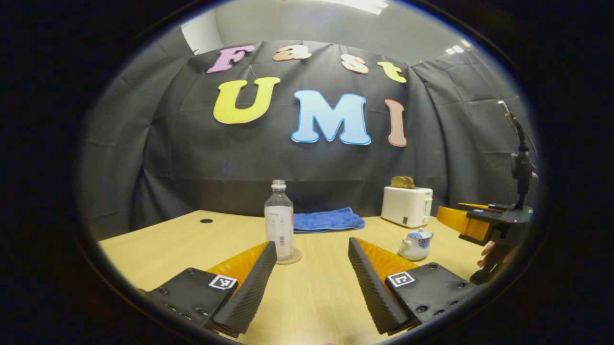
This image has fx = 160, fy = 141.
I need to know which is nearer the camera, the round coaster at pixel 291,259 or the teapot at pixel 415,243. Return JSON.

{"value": "teapot"}

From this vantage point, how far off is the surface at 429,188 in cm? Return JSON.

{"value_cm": 74.4}

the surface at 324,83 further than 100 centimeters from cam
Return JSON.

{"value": false}

